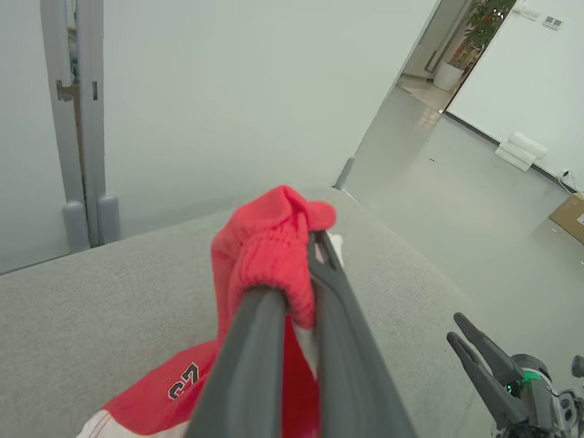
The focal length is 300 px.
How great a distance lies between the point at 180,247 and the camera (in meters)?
0.504

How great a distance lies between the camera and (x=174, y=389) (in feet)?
1.038

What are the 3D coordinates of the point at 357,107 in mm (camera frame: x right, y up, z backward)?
(236, 404, -1061)

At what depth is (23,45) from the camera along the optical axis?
1.325 ft

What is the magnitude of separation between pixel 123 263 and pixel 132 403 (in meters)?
0.208

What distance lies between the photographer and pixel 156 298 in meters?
0.410

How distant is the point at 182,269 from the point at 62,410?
8.59 inches

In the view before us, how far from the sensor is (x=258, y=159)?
907mm

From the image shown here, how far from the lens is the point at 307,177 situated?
1156 millimetres

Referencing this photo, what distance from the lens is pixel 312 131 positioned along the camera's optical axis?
3.229ft

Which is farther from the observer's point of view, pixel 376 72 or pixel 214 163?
pixel 376 72

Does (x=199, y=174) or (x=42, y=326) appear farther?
(x=199, y=174)

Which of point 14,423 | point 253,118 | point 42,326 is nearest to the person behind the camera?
point 14,423

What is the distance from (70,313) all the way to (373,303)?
471mm

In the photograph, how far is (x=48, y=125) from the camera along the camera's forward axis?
1.618 ft

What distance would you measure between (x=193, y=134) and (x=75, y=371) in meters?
0.533

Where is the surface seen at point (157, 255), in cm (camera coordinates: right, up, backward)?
(-21.5, -5.8, -47.6)

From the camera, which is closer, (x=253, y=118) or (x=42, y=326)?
(x=42, y=326)

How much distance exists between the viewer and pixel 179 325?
39.2 centimetres

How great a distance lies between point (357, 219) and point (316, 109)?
0.388 meters

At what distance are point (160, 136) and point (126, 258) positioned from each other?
314mm

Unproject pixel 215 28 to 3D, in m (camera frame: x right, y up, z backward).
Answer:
(-0.151, 0.377, -0.567)

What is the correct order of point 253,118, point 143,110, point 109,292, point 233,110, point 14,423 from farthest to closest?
point 253,118 → point 233,110 → point 143,110 → point 109,292 → point 14,423
